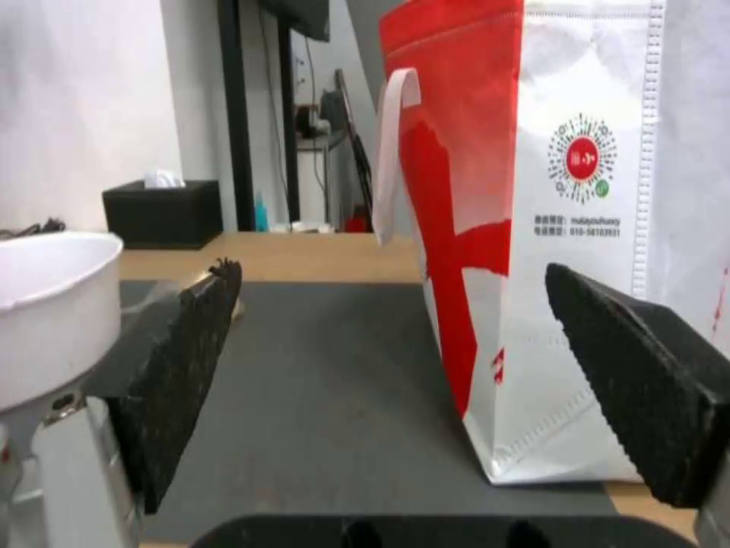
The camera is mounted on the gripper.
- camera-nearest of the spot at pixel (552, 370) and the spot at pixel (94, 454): The spot at pixel (94, 454).
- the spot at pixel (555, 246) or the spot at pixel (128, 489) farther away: The spot at pixel (555, 246).
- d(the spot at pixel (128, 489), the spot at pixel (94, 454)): 13 mm.
